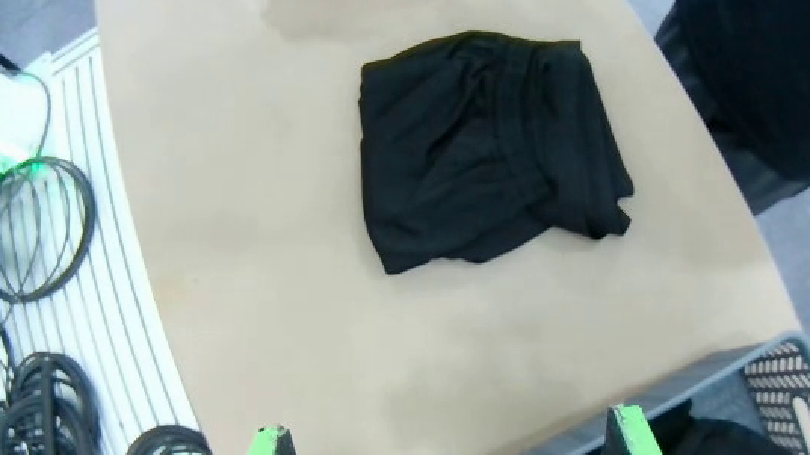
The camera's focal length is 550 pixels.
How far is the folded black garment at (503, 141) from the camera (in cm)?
53.0
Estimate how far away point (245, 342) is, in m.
0.49
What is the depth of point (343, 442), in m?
0.48
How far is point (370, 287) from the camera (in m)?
0.50
